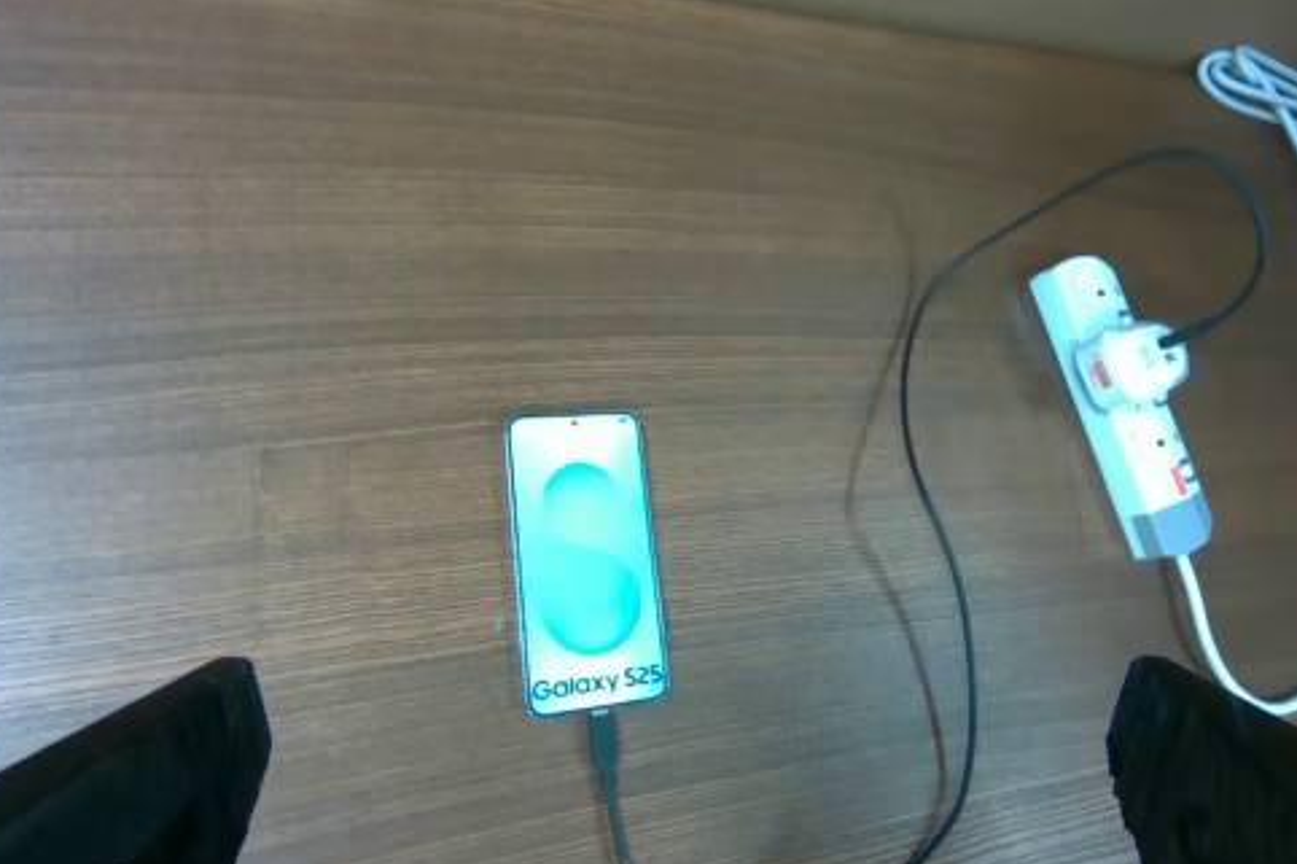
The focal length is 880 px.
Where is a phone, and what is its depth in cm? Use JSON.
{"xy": [596, 647], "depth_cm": 42.6}
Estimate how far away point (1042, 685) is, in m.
0.522
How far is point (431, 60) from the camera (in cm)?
48.8
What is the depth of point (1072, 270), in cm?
59.1
